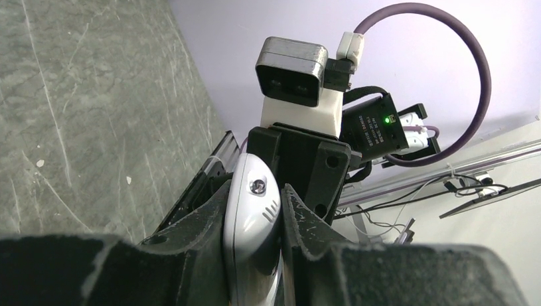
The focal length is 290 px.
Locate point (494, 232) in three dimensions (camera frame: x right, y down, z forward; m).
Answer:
(0.812, 0.289, 1.023)

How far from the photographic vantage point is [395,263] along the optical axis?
0.109 ft

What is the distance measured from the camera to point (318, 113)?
194mm

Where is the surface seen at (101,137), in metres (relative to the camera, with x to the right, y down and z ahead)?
(-0.192, -0.017, 0.324)

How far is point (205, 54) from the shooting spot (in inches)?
28.66

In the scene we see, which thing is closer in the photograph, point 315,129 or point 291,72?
point 291,72

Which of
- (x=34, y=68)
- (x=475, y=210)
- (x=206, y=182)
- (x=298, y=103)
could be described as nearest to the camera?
(x=298, y=103)

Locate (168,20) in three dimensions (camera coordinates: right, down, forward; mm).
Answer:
(-226, -292, 631)

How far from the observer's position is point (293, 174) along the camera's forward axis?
0.204 metres

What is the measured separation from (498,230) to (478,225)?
80mm

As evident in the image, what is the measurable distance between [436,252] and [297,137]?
165mm

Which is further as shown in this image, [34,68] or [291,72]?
[34,68]

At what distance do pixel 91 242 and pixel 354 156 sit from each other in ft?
0.615

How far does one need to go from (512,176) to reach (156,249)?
99.9 centimetres

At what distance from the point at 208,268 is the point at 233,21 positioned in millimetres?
716

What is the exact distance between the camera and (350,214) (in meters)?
0.862

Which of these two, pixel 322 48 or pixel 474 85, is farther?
pixel 474 85

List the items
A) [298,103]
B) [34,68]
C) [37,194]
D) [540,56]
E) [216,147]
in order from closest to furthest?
[298,103] → [37,194] → [34,68] → [216,147] → [540,56]

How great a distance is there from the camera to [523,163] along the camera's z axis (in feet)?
2.513

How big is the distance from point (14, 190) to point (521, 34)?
3.314 feet

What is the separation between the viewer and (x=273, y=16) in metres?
0.689

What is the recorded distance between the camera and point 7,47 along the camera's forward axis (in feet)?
0.827

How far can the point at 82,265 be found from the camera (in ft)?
0.109
